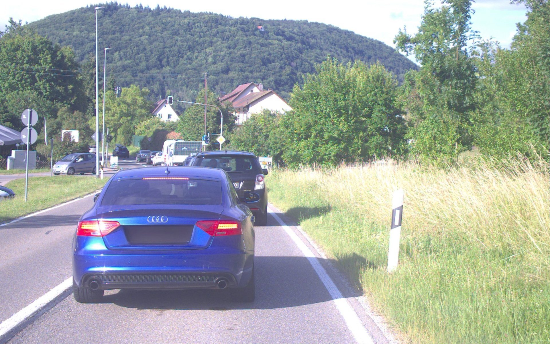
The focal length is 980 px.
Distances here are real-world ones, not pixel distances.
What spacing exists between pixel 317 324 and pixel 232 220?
123cm

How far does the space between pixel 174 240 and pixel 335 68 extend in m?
45.0

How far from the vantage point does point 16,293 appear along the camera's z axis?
10.8 metres

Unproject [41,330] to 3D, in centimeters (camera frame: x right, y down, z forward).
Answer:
(-201, 140, 855)

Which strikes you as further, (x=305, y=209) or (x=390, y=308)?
(x=305, y=209)

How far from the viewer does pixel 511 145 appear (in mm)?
21604

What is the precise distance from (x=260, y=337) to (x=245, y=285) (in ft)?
2.71

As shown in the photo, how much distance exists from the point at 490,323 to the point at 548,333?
489 mm

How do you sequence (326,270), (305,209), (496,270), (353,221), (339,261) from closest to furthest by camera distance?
(496,270) < (326,270) < (339,261) < (353,221) < (305,209)

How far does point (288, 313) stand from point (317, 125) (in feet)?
143

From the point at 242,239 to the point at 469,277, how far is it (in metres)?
2.46

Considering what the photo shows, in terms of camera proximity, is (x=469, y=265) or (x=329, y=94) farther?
(x=329, y=94)

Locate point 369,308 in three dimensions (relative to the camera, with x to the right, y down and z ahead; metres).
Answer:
(0.97, 1.39, 9.89)

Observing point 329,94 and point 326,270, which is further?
point 329,94

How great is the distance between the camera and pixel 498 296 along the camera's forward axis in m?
8.73

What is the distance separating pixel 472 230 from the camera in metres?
13.9

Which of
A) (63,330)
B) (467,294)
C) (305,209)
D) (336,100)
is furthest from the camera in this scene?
(336,100)

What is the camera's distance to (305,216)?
23.3 m

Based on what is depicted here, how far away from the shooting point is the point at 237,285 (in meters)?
9.00

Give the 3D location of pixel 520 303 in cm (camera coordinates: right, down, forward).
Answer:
(205, 111, 811)

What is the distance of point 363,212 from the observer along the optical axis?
22.0 meters

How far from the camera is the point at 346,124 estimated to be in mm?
52136

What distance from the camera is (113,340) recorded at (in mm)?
8128
